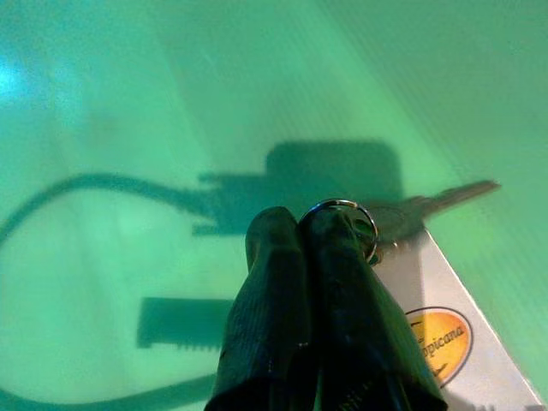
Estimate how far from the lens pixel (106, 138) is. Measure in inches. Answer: 5.1 in
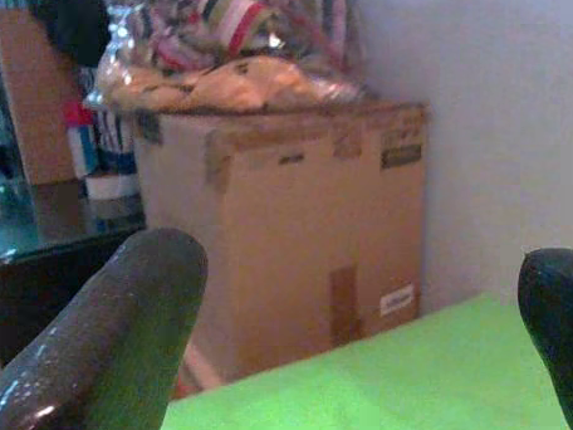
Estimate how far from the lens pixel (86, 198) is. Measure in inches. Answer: 42.8 in
